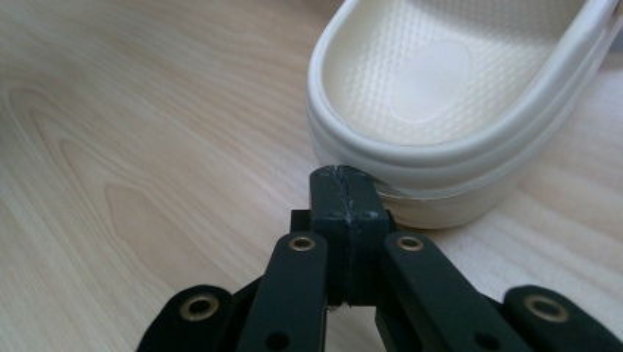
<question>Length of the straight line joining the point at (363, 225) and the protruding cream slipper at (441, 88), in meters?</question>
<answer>Roughly 0.086 meters in a straight line.</answer>
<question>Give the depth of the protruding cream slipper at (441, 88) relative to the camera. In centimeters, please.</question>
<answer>13.3 centimeters from the camera.</answer>
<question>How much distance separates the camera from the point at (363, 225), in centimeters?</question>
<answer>Close to 7.6 centimeters.</answer>
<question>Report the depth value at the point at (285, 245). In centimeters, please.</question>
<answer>The camera is 7.1 centimeters from the point at (285, 245).</answer>
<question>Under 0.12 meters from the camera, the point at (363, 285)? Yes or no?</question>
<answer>Yes</answer>
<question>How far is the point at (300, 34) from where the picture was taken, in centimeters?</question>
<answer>Maybe 20.2 centimeters.</answer>
